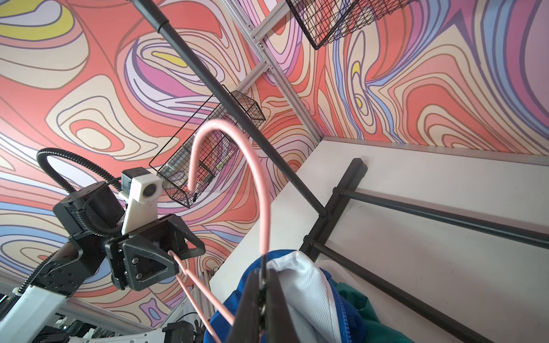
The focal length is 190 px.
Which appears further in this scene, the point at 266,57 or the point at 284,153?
the point at 284,153

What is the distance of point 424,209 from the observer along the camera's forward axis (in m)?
0.382

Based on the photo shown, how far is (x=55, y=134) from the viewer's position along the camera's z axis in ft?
1.746

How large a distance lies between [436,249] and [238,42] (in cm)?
76.6

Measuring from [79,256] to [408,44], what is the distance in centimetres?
69.6

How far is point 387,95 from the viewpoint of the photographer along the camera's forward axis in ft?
1.660

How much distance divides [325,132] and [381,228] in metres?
0.497

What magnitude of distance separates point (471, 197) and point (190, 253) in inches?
20.68

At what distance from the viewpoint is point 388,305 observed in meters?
0.350

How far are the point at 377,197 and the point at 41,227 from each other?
937mm

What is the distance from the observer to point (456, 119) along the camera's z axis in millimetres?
425

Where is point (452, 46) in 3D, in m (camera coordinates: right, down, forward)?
(0.337, -0.210, 0.345)

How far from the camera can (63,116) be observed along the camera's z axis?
1.746ft

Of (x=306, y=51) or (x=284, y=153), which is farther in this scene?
(x=284, y=153)

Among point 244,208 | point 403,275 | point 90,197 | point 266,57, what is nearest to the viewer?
point 90,197

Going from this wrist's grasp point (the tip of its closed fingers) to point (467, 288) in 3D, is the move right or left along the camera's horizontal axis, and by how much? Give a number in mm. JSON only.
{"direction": "right", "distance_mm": 318}

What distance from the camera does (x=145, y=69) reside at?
58.7cm

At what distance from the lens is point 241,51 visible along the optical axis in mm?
689

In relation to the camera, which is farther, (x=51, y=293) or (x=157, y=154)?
(x=157, y=154)

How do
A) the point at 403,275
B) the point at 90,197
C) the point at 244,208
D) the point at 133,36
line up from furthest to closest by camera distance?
the point at 244,208
the point at 133,36
the point at 403,275
the point at 90,197

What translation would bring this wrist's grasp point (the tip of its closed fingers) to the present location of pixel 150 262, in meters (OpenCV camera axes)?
(-0.159, 0.067, 0.170)

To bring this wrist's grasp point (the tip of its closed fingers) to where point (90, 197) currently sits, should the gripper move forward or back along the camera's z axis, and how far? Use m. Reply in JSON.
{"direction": "forward", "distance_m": 0.194}

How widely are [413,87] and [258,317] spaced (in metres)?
0.559

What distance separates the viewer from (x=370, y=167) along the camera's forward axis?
22.56 inches

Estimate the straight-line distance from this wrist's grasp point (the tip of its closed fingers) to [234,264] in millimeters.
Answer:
673

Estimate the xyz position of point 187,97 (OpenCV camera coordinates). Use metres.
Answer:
(-0.261, -0.234, 0.648)

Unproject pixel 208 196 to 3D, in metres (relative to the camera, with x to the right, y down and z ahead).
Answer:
(-0.221, 0.092, 0.750)
